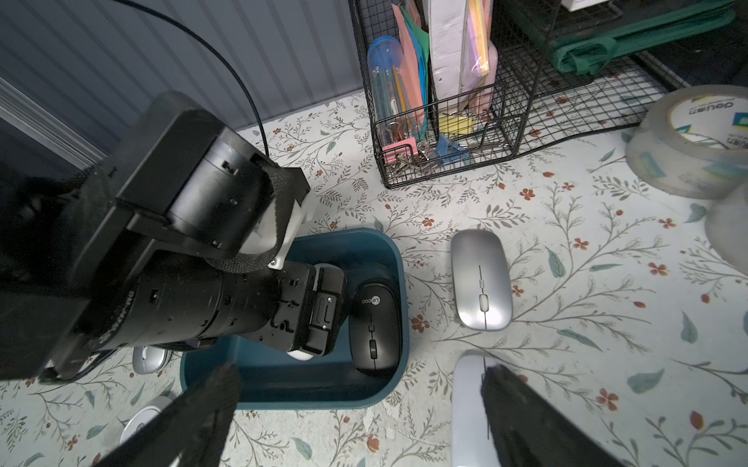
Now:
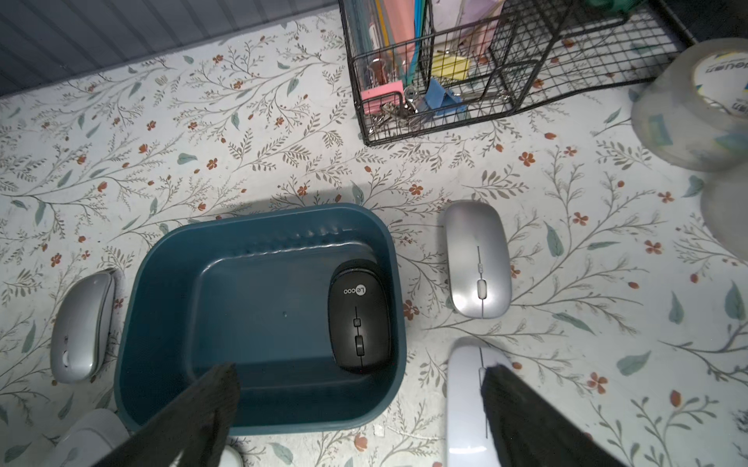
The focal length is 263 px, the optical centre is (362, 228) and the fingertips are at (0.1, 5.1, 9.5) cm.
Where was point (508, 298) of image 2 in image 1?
[510, 312]
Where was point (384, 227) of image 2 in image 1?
[397, 249]
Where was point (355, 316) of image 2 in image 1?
[369, 322]
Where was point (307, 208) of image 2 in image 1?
[333, 232]
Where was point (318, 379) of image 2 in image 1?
[337, 379]
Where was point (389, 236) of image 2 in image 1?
[400, 257]
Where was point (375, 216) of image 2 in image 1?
[390, 240]
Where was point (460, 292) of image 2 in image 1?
[464, 305]
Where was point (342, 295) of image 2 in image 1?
[360, 304]
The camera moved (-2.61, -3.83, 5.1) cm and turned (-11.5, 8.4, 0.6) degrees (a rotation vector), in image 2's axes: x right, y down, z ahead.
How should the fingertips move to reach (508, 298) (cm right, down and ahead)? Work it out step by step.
Match in image 1: (510, 312)
Lens distortion: small
Corrected for the turn = (510, 312) rotated by (11.5, -8.4, -0.6) degrees = (459, 252)
Shift in x = 459 − 508 = -49 px
Pixels from centre = 459 − 362 = 97 px
Depth = (focal length × move right − pixels from centre × move ahead) / shift = (263 × (-2.61) − 97 × 5.1) / (-49) = (-686.43 − 494.7) / (-49) = -1181.13 / (-49) = 24.1 cm
Right of the camera ≈ 13.4 cm
Down from the camera ≈ 6.0 cm
From the fingertips = (right, down, depth) − fingertips = (13.4, 6.0, 24.1) − (0.1, 5.1, 9.5) = (13.3, 0.9, 14.6) cm
Is that point where the fingertips would close? no
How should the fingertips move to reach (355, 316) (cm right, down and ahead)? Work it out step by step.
Match in image 1: (369, 322)
Lens distortion: small
Corrected for the turn = (369, 322) rotated by (11.5, -8.4, -0.6) degrees = (331, 266)
Shift in y = 266 − 316 = -50 px
Pixels from centre = 266 − 228 = 38 px
Depth = (focal length × move down − pixels from centre × move ahead) / shift = (263 × (-3.83) − 38 × 5.1) / (-50) = (-1007.29 − 193.8) / (-50) = -1201.09 / (-50) = 24.0 cm
Right of the camera ≈ -0.7 cm
Down from the camera ≈ 7.5 cm
From the fingertips = (right, down, depth) − fingertips = (-0.7, 7.5, 24.0) − (0.1, 5.1, 9.5) = (-0.8, 2.4, 14.5) cm
Is that point where the fingertips would close? no
